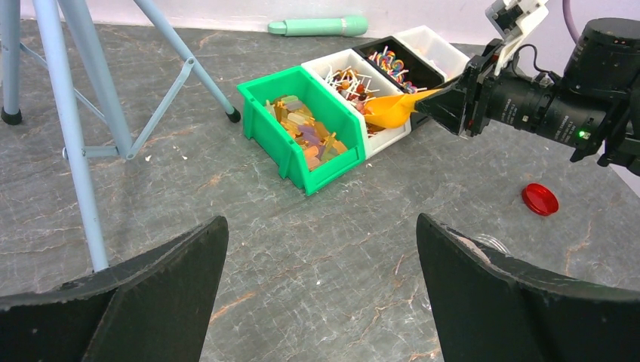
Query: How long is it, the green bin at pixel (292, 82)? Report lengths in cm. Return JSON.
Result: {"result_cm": 18.6}
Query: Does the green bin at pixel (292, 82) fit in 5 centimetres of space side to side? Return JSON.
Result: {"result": false}
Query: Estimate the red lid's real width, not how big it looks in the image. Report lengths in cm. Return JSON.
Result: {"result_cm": 6.3}
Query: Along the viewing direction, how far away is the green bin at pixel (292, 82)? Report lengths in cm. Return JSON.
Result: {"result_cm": 52.1}
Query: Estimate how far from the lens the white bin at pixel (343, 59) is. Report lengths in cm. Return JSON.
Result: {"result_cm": 57.9}
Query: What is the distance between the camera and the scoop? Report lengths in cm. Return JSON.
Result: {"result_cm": 49.3}
